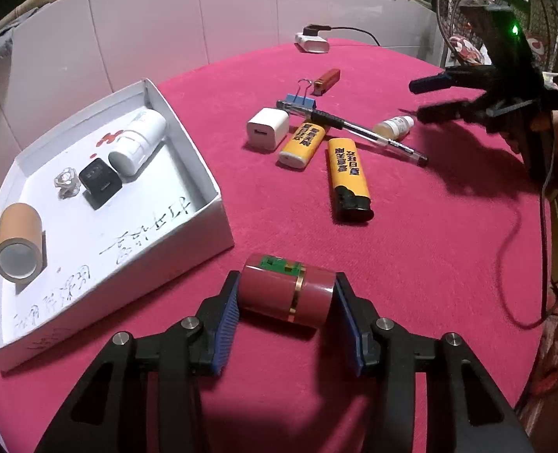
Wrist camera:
**Depth-wise, which is further back, the point at <174, 45> or the point at <172, 259>?**
The point at <174, 45>.

**Which lies at a shorter distance from the camera: the point at <288, 23> or the point at <244, 168>?**
The point at <244, 168>.

**Report the point-to-point distance between the point at <174, 45> and the point at <172, 259>. Round it.**
Roughly 42 cm.

**farther from camera: the point at <401, 286> or the point at <468, 180>?**
The point at <468, 180>.

**quick q: the point at <188, 54> under 20 cm from the cam? Write 1 for yes and 0 for no.**
0

**From the point at <288, 23>, how far is the point at <468, 180>? Round it.**
Roughly 55 cm.

**Tell me the distance between the point at <401, 286> and the point at <188, 54>. Round it.**
Roughly 49 cm.

